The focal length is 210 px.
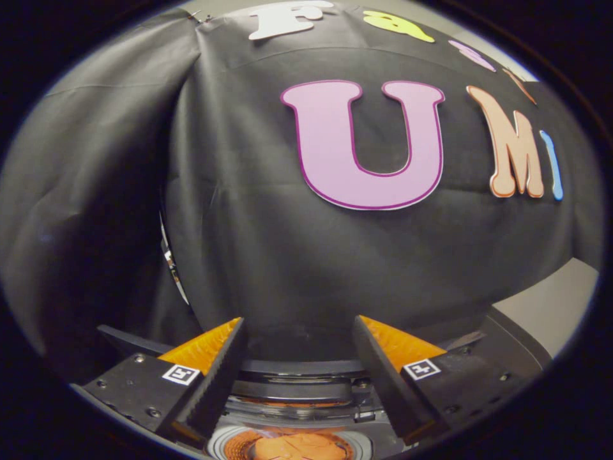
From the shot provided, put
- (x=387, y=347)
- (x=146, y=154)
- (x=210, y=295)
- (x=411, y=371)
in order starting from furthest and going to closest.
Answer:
(x=210, y=295) → (x=146, y=154) → (x=387, y=347) → (x=411, y=371)

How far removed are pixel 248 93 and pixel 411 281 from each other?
1.612 feet

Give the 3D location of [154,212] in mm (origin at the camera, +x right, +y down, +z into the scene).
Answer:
(-262, -38, 291)

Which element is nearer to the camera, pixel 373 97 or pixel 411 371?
pixel 411 371

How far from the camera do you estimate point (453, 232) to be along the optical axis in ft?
1.037

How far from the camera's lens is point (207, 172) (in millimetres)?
313

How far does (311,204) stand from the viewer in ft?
1.071

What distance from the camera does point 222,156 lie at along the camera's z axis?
1.024 ft

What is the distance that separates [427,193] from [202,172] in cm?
38.0

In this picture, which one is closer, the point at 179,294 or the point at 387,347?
the point at 387,347

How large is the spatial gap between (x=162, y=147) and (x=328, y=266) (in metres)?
0.381

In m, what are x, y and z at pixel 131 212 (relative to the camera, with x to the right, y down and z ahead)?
(-0.266, -0.035, 0.237)

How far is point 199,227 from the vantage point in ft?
1.051

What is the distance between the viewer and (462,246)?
0.319 m

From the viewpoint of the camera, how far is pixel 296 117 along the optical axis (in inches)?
11.68

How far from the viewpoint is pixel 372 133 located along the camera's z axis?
298mm

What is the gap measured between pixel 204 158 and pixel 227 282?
0.827 feet
